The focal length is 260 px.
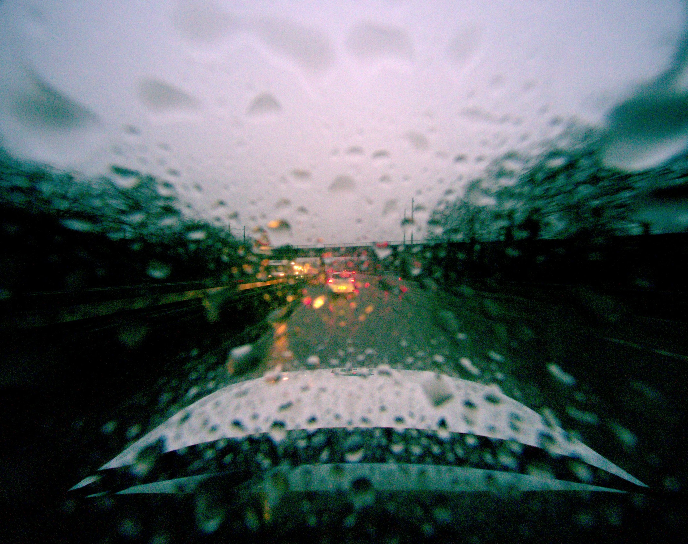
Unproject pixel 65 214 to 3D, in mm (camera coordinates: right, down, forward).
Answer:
(-21305, -4158, 19398)

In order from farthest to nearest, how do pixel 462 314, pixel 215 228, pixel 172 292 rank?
1. pixel 215 228
2. pixel 462 314
3. pixel 172 292

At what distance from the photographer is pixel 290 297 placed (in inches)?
493

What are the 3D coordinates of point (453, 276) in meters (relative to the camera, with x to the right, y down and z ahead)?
(12.96, 0.72, 31.98)

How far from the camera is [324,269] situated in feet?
48.3

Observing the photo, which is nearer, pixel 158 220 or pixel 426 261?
pixel 158 220

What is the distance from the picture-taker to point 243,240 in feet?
39.4

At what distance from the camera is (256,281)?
12.2m

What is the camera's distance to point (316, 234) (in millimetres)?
12619

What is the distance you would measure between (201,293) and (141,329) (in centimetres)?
268

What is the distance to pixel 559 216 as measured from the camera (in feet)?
39.7

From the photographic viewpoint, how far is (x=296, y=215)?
12476 mm

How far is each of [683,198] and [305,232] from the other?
17510mm

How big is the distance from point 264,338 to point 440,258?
32711 mm

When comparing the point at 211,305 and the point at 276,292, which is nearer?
the point at 211,305

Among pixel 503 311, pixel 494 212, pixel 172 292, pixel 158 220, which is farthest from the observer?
pixel 158 220

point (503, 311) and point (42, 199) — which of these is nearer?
point (503, 311)

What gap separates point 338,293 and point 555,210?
11.3 metres

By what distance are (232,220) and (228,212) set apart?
15.8 inches

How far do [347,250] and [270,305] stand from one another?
4594cm

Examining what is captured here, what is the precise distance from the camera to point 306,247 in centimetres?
1267

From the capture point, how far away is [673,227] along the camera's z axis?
37.5ft

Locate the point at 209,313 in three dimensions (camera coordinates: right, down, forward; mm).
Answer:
(-4188, 1274, 7736)
